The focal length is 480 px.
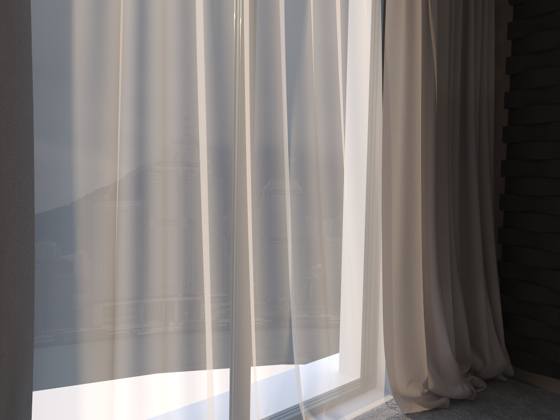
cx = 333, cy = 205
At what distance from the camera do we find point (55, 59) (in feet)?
4.22

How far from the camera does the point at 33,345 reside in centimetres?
121

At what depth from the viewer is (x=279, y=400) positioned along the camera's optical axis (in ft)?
6.30

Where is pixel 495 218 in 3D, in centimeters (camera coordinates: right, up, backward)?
(101, -8, -298)

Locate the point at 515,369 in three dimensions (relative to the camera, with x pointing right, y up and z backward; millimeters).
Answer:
(1093, -984, -2883)

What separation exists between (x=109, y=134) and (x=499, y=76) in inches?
93.0

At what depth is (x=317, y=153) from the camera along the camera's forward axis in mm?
2006

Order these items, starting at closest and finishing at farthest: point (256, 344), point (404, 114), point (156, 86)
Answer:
point (156, 86) → point (256, 344) → point (404, 114)

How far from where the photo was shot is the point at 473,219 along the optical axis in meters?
2.67

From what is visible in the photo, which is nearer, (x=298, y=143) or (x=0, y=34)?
(x=0, y=34)

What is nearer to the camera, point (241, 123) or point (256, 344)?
point (241, 123)

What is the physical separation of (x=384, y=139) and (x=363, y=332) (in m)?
0.93

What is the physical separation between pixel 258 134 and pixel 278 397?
41.0 inches

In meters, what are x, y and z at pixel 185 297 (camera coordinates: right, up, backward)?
(-0.49, -0.30, -1.59)

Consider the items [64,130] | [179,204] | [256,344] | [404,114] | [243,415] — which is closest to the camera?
[64,130]

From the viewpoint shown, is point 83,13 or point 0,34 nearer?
point 0,34

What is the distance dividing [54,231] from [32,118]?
1.01ft

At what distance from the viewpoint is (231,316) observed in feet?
5.66

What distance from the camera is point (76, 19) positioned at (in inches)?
52.4

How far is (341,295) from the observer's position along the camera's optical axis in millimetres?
2147

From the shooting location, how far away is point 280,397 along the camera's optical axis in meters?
1.92

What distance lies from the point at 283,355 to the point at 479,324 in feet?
4.14

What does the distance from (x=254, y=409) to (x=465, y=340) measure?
4.26ft
